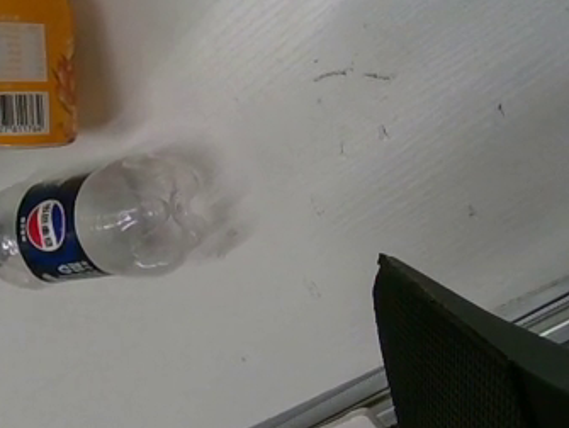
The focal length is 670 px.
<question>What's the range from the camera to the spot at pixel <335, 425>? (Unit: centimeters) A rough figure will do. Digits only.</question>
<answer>39</answer>
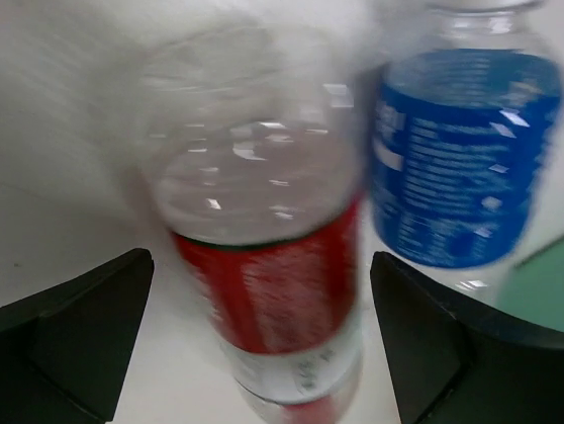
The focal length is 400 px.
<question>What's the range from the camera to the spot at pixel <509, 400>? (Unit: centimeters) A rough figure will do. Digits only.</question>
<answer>6</answer>
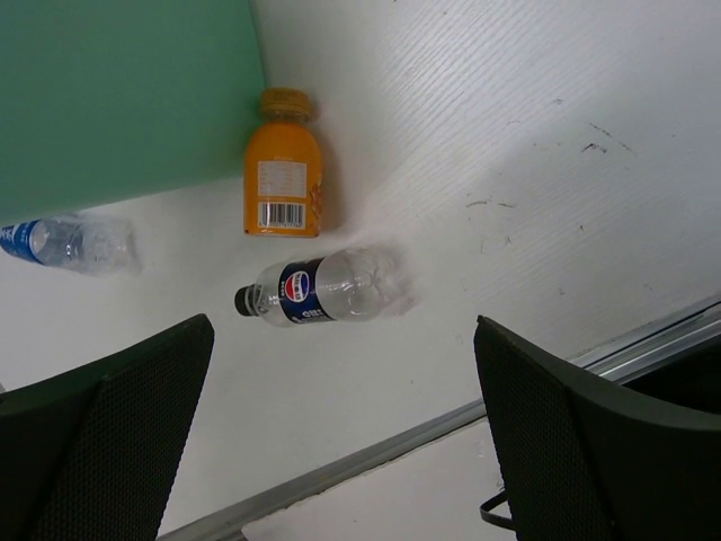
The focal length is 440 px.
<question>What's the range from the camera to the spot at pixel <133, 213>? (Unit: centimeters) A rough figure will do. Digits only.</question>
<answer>51</answer>
